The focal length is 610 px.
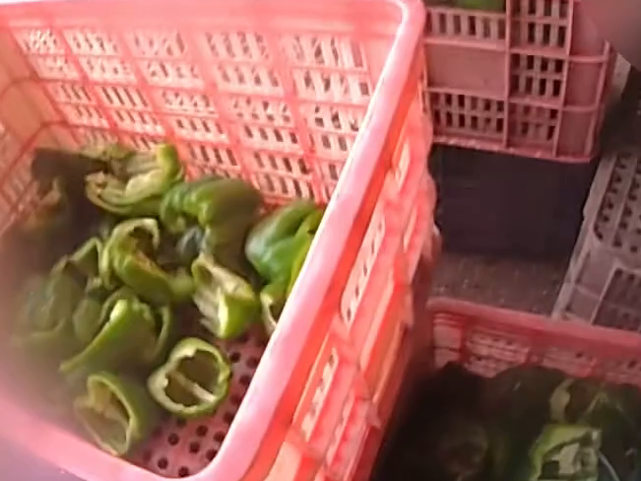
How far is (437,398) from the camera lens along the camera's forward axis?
0.705 metres

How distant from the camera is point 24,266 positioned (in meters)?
0.626

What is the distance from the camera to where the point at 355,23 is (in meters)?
0.416

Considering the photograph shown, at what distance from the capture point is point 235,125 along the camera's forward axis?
56.6 centimetres

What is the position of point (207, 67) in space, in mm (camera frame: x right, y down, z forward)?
(-99, -150, 508)

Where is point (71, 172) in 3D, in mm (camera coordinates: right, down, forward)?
(-276, -71, 632)

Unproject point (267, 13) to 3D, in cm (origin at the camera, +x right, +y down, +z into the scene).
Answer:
(-3.9, -17.1, 43.4)

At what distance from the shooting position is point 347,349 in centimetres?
36.2

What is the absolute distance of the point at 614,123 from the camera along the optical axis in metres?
0.748

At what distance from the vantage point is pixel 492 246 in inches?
39.82

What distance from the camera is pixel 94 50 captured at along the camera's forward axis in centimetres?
54.0

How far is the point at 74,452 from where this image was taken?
24.8cm
